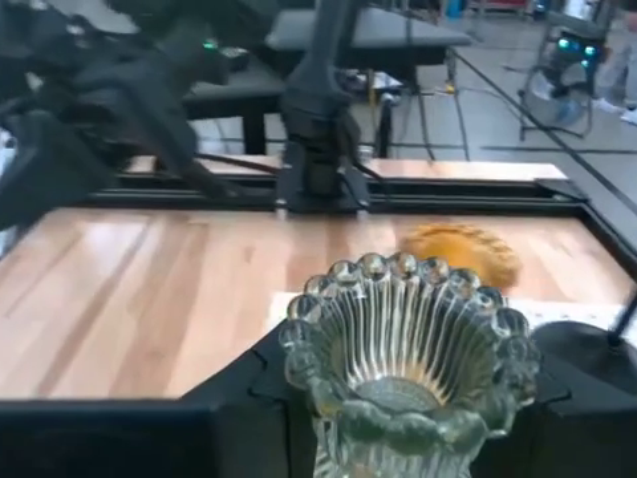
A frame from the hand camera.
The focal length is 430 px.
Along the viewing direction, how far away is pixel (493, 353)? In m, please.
0.071 m
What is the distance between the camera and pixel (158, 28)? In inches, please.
9.6 in
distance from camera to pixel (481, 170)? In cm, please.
69.0 cm
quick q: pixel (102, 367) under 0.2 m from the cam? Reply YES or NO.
NO
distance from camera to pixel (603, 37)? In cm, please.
341.6 cm
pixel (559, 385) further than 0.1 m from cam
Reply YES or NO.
NO
